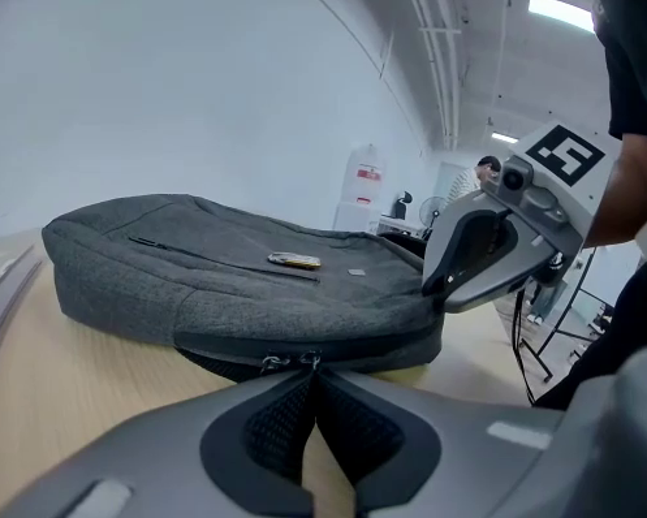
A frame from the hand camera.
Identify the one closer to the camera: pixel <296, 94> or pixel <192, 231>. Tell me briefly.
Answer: It's pixel <192, 231>.
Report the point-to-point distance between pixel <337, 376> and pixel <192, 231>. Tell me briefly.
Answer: That's roughly 0.228 meters.
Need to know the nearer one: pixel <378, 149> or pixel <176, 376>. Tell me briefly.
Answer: Pixel <176, 376> is nearer.
